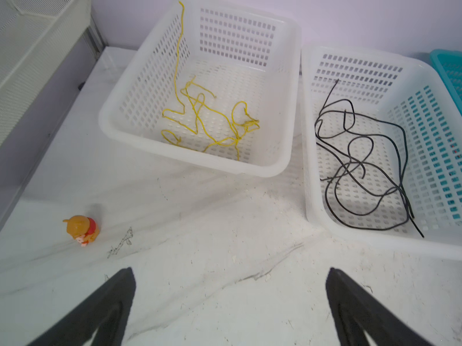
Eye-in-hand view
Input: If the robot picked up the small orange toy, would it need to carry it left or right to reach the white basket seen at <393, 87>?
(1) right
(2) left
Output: 1
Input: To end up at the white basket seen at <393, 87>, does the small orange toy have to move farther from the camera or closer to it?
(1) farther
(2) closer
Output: 1
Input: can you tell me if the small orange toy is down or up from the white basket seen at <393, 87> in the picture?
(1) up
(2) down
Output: 2
